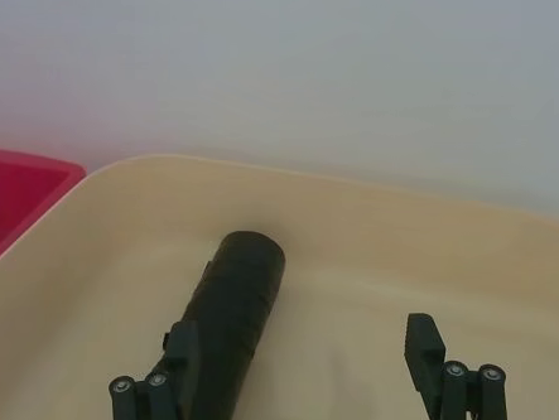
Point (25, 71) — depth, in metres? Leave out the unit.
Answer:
0.373
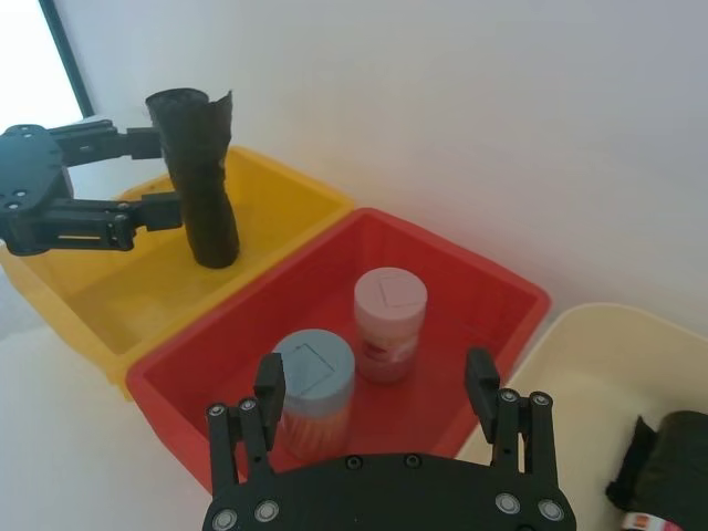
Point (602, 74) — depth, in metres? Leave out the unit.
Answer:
0.276
